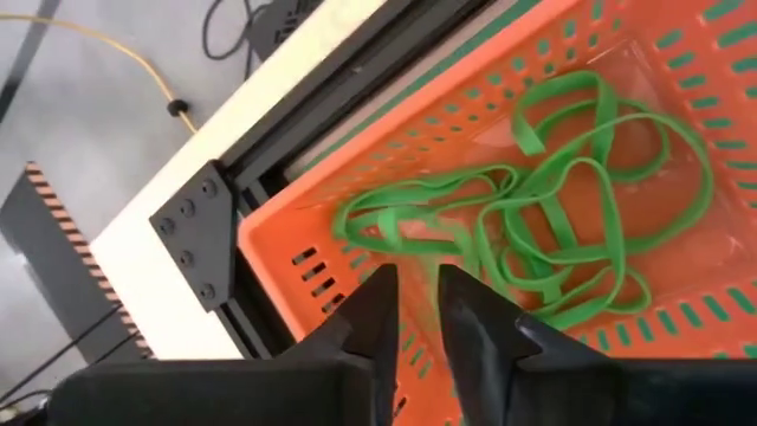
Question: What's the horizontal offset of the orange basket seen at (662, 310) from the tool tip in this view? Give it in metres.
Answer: It's 0.091 metres right.

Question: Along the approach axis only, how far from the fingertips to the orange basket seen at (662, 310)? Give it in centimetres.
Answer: Still 2.0 centimetres.

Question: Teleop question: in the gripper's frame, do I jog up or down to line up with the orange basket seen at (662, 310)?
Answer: You'd move down.

